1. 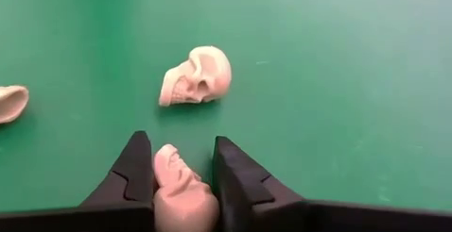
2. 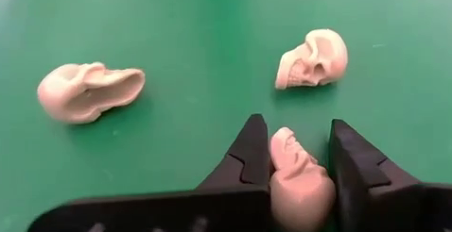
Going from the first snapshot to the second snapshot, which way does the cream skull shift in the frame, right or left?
Right
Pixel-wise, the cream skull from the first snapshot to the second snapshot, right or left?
Right
